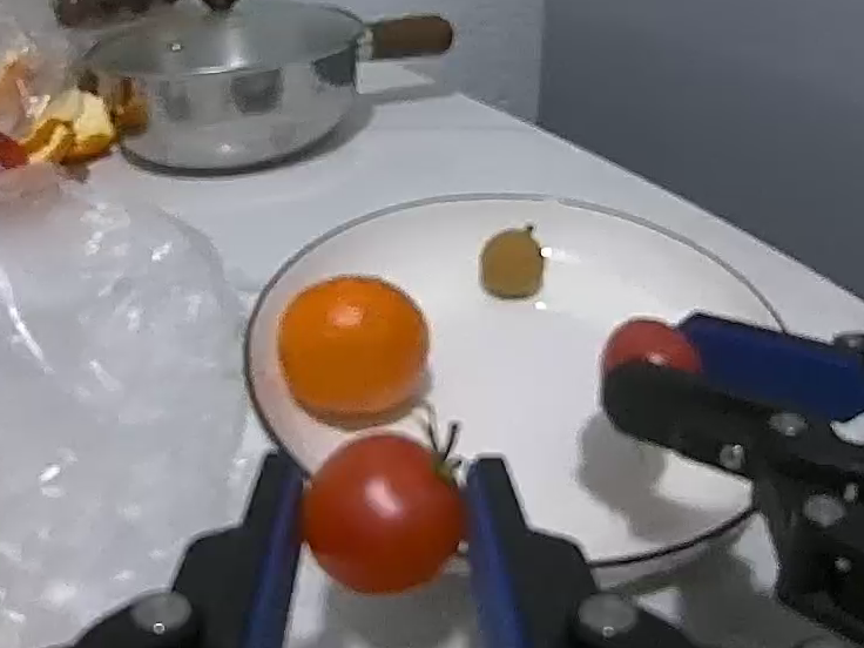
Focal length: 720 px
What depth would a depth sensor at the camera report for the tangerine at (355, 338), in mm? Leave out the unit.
199

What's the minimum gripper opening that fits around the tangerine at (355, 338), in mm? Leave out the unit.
43

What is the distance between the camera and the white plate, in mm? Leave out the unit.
244

